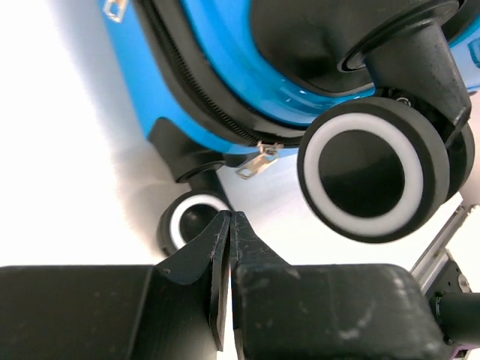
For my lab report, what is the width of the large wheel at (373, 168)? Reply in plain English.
roughly 2.1 inches
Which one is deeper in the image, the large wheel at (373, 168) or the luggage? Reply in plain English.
Farther: the luggage
